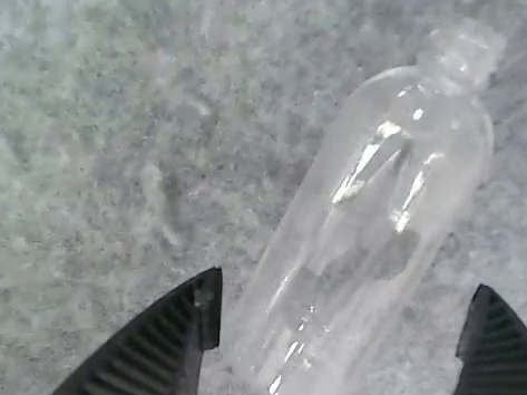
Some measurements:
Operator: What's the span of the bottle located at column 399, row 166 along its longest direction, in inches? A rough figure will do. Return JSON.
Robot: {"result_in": 6}
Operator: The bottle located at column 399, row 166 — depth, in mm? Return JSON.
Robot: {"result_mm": 163}
